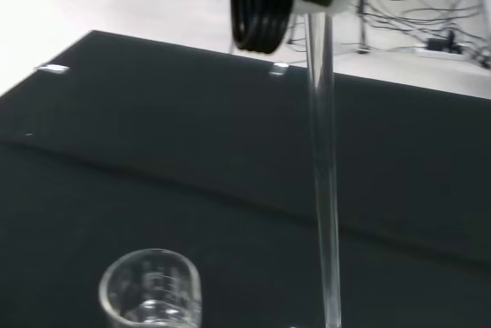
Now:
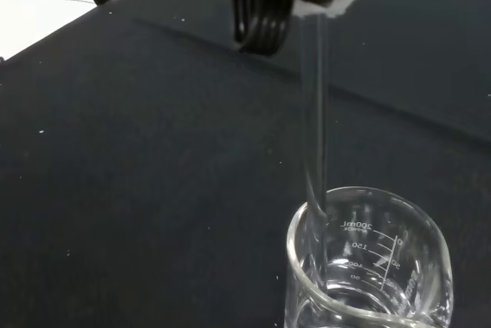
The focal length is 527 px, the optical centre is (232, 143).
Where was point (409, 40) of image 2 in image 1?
[206, 133]
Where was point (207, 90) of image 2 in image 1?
[52, 191]
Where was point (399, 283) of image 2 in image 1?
[183, 308]
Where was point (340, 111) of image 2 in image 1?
[157, 194]
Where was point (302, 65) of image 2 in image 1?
[127, 162]
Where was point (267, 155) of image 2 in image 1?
[101, 236]
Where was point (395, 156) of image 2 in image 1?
[195, 222]
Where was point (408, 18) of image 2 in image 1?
[206, 116]
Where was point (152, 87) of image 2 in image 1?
[5, 195]
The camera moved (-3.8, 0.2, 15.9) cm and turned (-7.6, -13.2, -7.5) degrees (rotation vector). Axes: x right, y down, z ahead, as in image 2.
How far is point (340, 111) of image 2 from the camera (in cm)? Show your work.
In image 1: (157, 194)
Lens distortion: small
With the camera's turn undone = (157, 194) rotated by (7.6, 13.2, 7.5) degrees = (278, 122)
Parallax in x = 278 - 340 = -62 px
Pixels from centre = 278 - 232 = 46 px
Depth = (focal length * move right - pixels from centre * move ahead) / parallax = (527 * (-3.8) - 46 * 15.9) / (-62) = (-2002.6 - 731.4) / (-62) = -2734 / (-62) = 44.1 cm
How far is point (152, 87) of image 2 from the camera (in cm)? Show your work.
In image 1: (5, 195)
Lens distortion: small
With the camera's turn undone = (5, 195) rotated by (7.6, 13.2, 7.5) degrees = (138, 103)
Parallax in y = 103 - 87 = 16 px
Pixels from centre = 103 - 143 = -40 px
Depth = (focal length * move down - pixels from centre * move ahead) / parallax = (527 * 0.2 - (-40) * 15.9) / 16 = (105.4 - (-636)) / 16 = 741.4 / 16 = 46.3 cm
